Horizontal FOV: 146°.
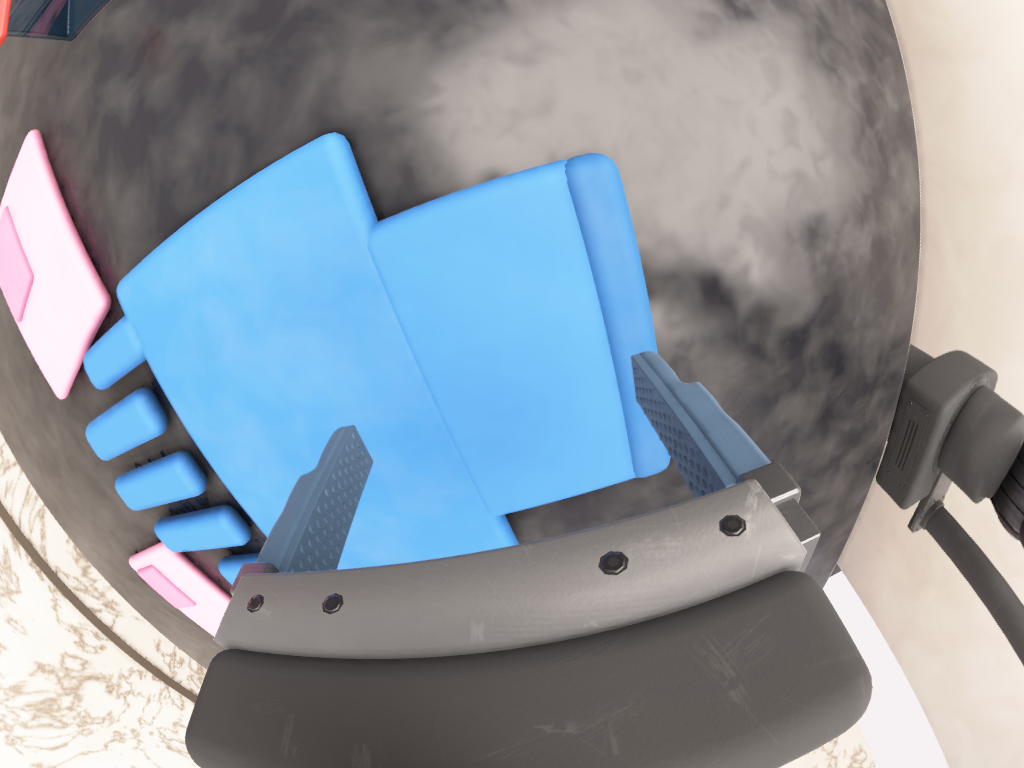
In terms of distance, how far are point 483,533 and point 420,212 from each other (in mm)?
229

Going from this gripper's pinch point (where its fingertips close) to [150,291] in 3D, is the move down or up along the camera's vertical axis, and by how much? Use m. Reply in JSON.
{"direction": "up", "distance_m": 0.074}

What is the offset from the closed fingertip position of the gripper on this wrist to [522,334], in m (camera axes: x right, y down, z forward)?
(0.013, -0.039, 0.068)

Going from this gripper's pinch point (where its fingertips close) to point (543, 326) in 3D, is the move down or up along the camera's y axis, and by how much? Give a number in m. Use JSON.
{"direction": "up", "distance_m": 0.043}

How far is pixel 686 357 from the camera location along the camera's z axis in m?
0.257

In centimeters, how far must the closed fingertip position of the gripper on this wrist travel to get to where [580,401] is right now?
10.2

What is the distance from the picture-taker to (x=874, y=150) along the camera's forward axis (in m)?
0.182

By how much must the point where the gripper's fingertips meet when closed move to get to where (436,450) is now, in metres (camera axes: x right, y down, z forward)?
(-0.042, 0.032, 0.102)

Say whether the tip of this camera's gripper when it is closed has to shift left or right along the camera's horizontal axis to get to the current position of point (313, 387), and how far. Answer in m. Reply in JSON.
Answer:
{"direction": "left", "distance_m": 0.117}

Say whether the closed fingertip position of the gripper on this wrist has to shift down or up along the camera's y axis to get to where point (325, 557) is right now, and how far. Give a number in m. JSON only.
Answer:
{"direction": "down", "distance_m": 0.042}

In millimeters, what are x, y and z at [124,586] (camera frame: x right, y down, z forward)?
(-692, 362, 413)

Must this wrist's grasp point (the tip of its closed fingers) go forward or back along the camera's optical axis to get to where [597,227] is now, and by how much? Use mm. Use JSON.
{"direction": "forward", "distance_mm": 39}

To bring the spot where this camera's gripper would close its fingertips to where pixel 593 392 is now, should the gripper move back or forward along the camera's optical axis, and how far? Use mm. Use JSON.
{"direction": "forward", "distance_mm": 87}

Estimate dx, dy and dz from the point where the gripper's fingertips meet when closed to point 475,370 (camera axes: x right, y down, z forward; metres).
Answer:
(-0.014, -0.019, 0.077)

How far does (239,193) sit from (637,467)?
30.8 centimetres

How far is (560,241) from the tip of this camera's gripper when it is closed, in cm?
10.2

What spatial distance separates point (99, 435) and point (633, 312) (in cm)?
47.1

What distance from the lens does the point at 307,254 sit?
19.4cm

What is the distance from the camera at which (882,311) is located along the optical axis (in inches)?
9.61

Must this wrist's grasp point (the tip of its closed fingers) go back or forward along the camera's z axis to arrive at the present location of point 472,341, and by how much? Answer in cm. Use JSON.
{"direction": "forward", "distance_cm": 6.9}
